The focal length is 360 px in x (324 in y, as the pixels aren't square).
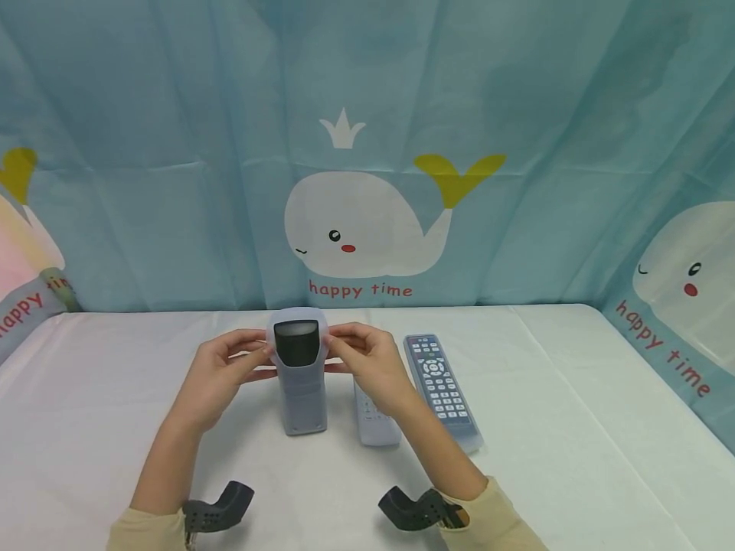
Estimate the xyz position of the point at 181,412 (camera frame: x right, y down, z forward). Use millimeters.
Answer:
(-170, 139, 313)

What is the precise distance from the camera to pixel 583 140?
1.581 feet

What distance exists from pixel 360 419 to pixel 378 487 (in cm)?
8.3

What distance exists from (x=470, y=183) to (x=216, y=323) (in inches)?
18.97

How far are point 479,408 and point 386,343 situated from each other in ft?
0.718

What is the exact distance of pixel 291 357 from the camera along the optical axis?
392 millimetres

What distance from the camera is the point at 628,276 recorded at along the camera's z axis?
25.04 inches

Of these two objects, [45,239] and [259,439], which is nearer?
[259,439]

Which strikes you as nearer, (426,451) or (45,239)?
(426,451)

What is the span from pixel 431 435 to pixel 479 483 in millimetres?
59

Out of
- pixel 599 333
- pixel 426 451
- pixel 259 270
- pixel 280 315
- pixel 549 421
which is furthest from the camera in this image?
pixel 599 333

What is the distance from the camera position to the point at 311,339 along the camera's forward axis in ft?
1.287

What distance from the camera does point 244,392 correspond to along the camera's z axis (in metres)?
0.497

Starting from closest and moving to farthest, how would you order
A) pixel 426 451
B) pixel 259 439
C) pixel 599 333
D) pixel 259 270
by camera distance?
pixel 426 451
pixel 259 439
pixel 259 270
pixel 599 333

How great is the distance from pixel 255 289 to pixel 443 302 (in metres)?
0.345

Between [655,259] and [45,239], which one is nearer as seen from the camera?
[45,239]

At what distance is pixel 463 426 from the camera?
0.464m

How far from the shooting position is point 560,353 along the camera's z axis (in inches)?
23.79

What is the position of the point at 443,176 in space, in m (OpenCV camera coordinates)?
(0.101, -0.146, 0.483)

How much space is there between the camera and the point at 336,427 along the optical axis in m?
0.470

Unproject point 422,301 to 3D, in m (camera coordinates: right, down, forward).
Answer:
(0.100, 0.052, 0.663)

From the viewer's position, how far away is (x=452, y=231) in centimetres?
55.5

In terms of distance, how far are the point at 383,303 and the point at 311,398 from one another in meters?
0.278
